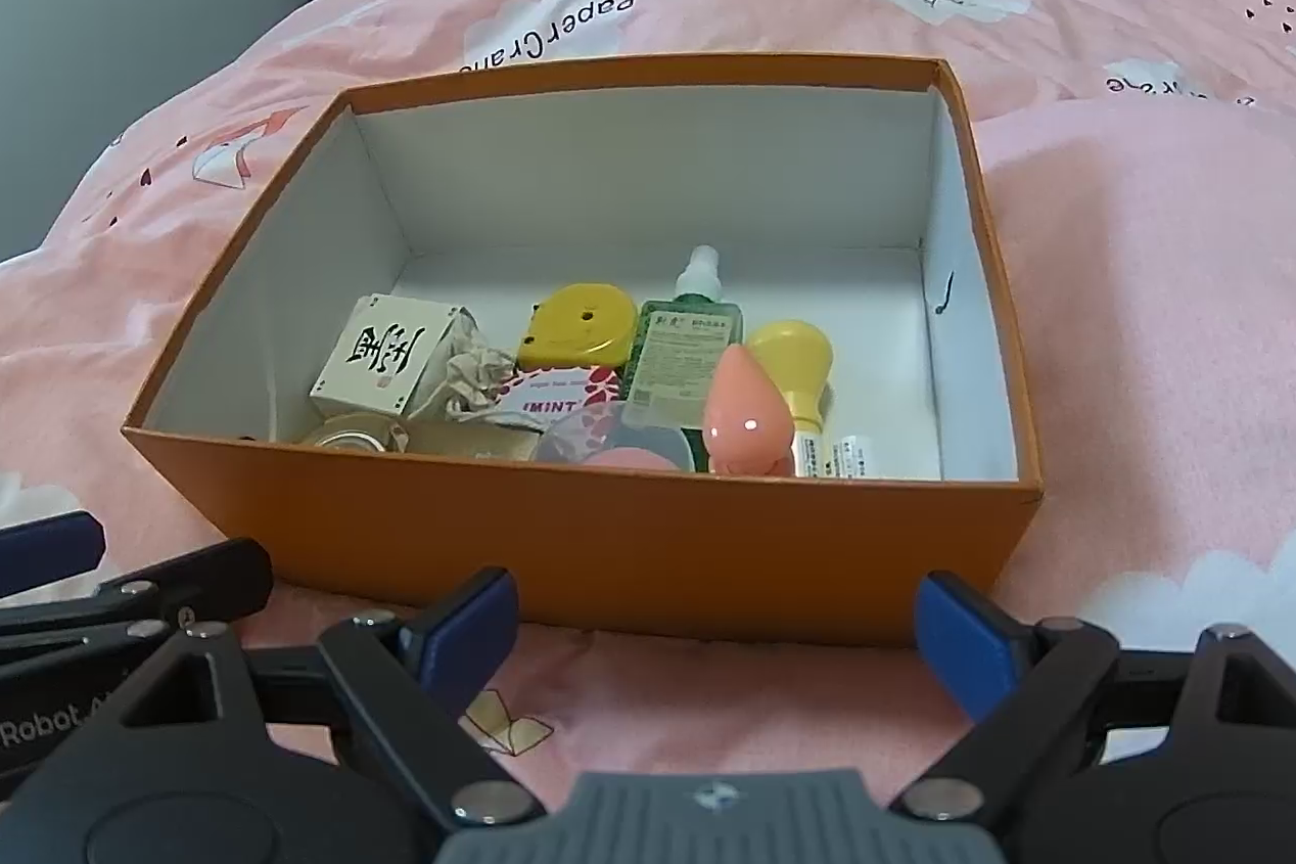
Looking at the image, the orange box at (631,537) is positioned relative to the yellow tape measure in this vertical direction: down.
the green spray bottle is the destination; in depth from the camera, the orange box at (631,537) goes farther
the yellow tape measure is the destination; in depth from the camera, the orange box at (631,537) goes farther
